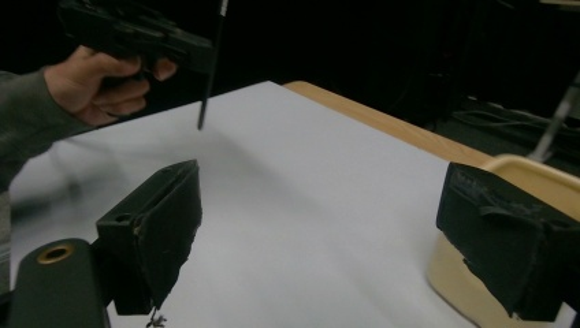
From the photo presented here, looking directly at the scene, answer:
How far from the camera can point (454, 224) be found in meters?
0.085

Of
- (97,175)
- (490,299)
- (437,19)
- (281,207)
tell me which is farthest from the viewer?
(437,19)

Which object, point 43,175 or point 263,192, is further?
point 43,175

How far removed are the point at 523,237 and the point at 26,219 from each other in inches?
18.29

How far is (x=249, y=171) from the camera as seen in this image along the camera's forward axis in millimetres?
417

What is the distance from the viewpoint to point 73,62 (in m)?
0.265

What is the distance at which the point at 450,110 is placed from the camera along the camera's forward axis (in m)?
1.588

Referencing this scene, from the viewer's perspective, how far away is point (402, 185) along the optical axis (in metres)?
0.384

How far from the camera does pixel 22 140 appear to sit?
29.1 cm

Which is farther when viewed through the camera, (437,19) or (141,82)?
(437,19)

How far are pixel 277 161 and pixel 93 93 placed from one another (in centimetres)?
23.6

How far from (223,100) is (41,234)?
15.19 inches

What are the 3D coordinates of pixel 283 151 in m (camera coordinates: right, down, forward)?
(-0.008, -0.019, 0.456)

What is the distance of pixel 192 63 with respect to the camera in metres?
0.252

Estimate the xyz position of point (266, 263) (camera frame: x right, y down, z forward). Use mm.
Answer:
(-23, 98, 292)

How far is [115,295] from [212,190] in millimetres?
324

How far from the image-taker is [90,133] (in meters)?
0.522

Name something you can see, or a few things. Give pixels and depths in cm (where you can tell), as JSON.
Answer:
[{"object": "stick", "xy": [203, 114]}, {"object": "cup", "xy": [525, 168], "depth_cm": 23.2}]
